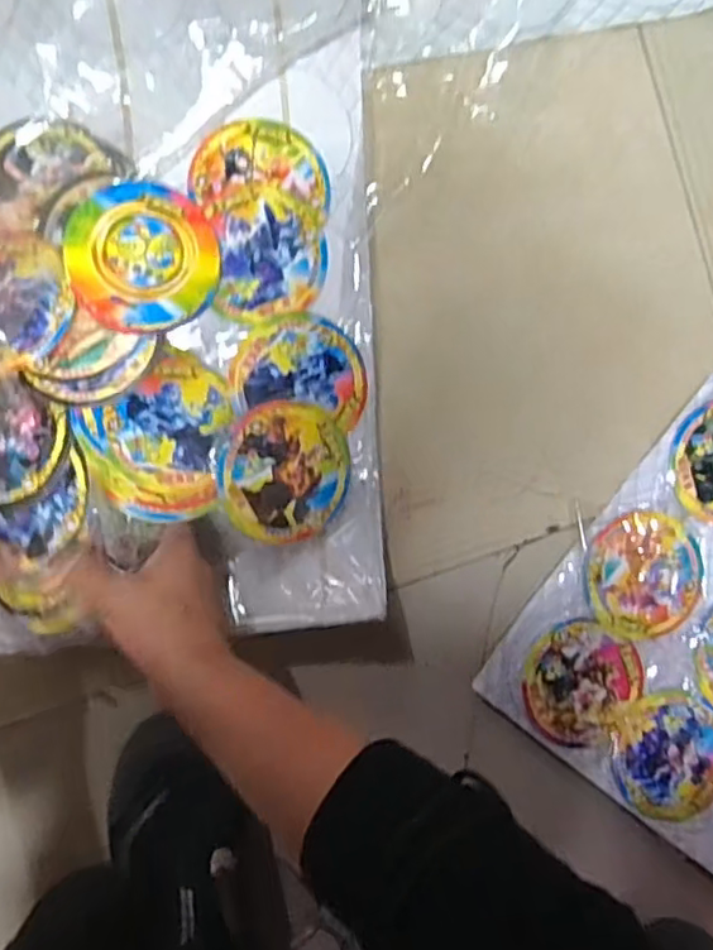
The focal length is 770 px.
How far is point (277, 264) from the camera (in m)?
0.531
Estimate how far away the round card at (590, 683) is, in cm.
58.3
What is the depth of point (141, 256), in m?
0.506
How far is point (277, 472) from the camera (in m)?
0.527
